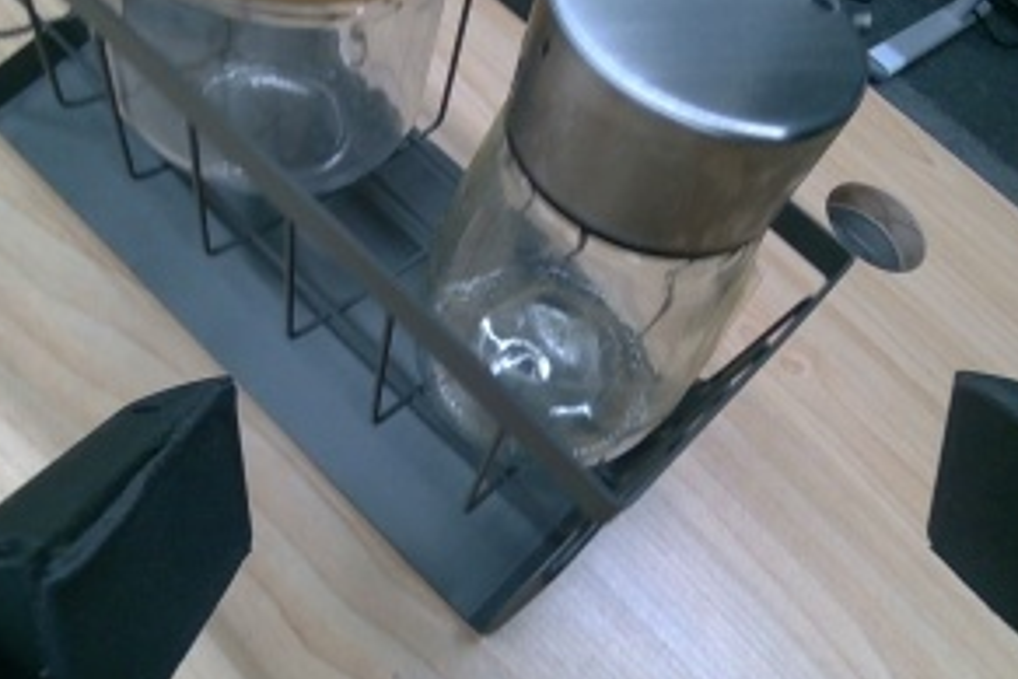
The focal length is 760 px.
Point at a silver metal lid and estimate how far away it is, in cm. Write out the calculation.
Location: (690, 82)
Edge pixels: (527, 49), (836, 126)
Span in the image = √((836 - 527)² + (126 - 49)²) = 318 px
Actual span ≈ 4.5 cm
Depth = focal length × actual span / span in the image = 760 × 4.5 / 318 = 10.8 cm
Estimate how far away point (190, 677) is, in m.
0.18
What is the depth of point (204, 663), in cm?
18.7
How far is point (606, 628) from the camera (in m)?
0.22
